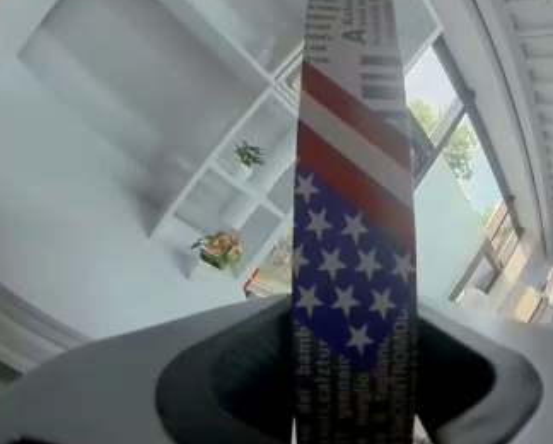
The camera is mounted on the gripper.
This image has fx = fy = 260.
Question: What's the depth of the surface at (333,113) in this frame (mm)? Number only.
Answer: 89

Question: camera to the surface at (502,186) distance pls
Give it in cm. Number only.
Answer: 228.5

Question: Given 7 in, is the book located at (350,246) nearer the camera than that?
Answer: yes

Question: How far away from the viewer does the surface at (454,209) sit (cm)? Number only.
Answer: 207.8

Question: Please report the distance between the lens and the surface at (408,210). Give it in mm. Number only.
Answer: 82

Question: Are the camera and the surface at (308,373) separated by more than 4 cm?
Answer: yes

